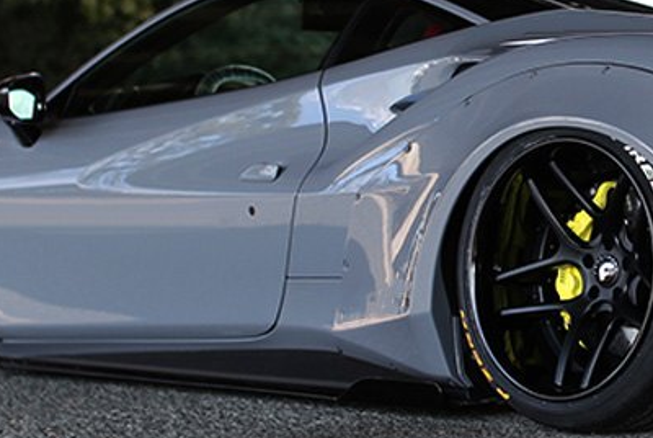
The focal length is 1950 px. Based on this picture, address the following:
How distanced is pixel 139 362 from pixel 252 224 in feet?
2.31

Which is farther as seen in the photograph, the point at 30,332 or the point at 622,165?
the point at 30,332

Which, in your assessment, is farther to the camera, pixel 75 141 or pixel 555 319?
pixel 75 141

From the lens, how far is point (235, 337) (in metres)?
5.44

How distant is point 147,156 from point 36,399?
2.72 feet

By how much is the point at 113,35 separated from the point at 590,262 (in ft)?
58.4

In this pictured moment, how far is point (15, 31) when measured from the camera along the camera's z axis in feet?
73.8

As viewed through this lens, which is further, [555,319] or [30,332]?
[30,332]

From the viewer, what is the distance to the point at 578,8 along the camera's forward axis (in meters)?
4.94

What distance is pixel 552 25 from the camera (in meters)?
4.96

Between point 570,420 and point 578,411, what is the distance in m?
0.04

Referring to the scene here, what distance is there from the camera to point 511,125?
4789mm

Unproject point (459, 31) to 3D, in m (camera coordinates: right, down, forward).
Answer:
(0.35, -0.50, 5.15)

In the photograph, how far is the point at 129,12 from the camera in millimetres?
20919

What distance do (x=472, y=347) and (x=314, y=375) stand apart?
554 millimetres

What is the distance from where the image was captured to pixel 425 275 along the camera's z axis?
4.94 metres

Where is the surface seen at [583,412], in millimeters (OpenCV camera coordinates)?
(617, 465, 4678)

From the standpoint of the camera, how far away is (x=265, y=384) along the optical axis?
5459mm

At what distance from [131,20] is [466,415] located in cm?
1674

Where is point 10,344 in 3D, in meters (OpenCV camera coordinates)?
(-1.00, 0.39, 6.32)

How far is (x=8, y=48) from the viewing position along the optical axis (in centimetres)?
2259
